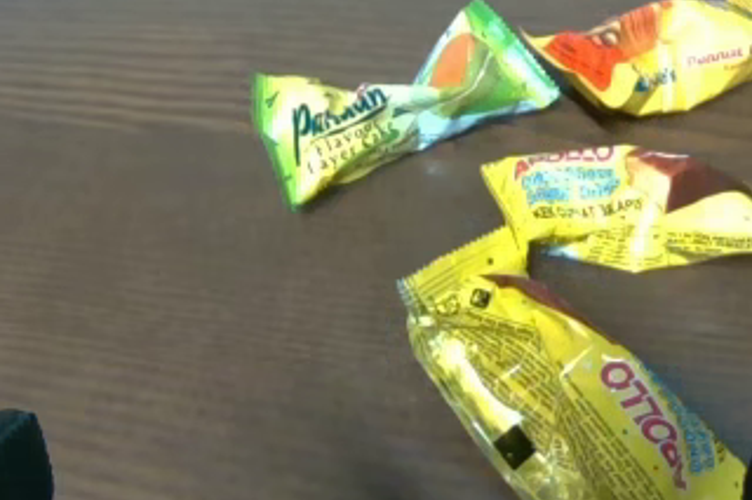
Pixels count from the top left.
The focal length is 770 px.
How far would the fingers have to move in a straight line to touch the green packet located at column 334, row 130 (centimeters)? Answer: 20.7 cm
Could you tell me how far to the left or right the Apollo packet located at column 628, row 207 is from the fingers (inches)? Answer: Right 3.3 in
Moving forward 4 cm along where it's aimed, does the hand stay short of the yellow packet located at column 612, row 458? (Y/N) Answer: Y
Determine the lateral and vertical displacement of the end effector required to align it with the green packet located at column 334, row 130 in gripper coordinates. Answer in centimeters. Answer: Left 2.1 cm, down 3.7 cm
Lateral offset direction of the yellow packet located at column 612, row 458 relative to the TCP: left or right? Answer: Right
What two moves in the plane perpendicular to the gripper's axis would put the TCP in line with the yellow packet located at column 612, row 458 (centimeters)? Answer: Right 5.9 cm, down 8.0 cm
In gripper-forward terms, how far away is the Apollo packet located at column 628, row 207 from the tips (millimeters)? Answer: 164 mm
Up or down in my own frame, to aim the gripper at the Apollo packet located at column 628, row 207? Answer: Down
